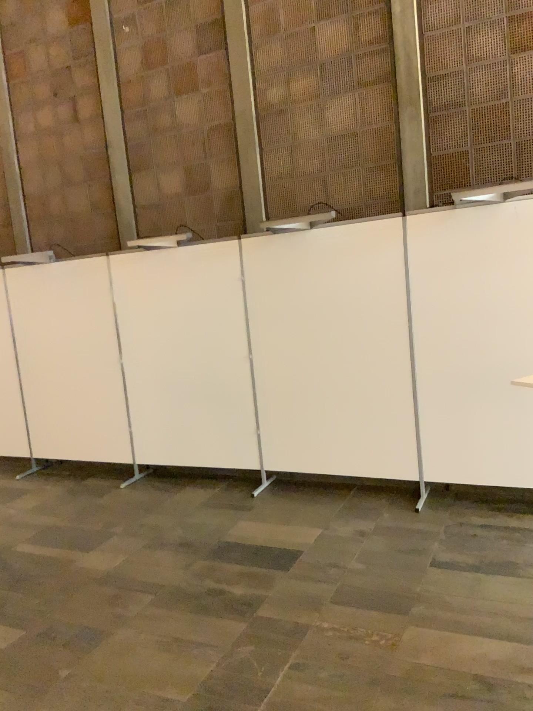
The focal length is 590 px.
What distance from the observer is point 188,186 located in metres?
4.79

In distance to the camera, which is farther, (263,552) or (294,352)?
(294,352)

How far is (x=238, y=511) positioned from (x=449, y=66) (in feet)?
10.8

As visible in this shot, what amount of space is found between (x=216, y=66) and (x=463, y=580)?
12.8 feet

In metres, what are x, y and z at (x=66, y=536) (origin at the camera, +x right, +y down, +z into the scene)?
(-1.34, 1.27, 3.99)

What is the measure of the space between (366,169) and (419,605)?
282cm

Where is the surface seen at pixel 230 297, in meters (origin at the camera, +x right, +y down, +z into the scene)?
(-0.26, -0.38, 4.51)

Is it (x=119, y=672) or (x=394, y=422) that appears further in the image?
(x=394, y=422)

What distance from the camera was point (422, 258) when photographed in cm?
387

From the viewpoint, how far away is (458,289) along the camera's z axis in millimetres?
3789

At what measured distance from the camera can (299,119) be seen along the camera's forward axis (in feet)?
14.1

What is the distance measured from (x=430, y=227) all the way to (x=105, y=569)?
9.52ft

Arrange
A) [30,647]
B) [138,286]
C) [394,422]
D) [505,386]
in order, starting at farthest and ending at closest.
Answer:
1. [138,286]
2. [394,422]
3. [505,386]
4. [30,647]

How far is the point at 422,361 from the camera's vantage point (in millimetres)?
3961

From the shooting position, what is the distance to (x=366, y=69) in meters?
4.05

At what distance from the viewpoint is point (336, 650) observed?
2549 mm

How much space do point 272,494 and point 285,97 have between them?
2.93 meters

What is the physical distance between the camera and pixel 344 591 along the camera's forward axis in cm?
300

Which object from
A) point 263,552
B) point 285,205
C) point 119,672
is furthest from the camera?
point 285,205

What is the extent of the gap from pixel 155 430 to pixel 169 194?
1966 millimetres

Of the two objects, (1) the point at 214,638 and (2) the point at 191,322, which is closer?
(1) the point at 214,638

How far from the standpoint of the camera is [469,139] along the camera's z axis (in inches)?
151

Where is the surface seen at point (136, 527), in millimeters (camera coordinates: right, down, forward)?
(-881, 1226, 4043)
